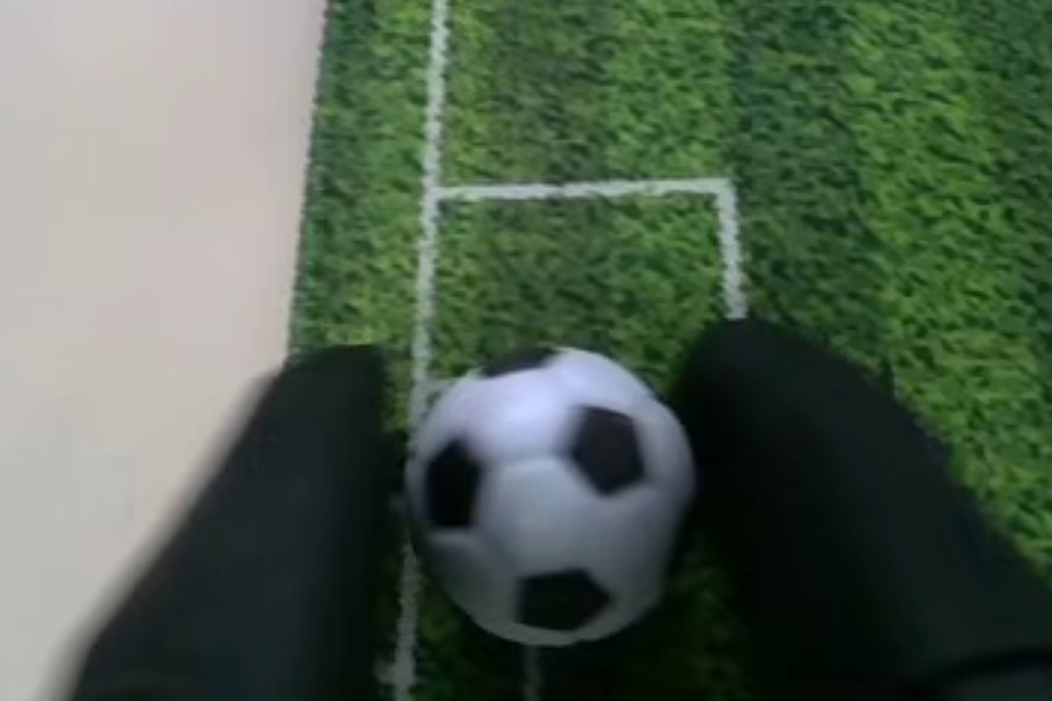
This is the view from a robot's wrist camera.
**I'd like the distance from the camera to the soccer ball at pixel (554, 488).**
8.0 cm

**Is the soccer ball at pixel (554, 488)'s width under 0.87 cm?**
no

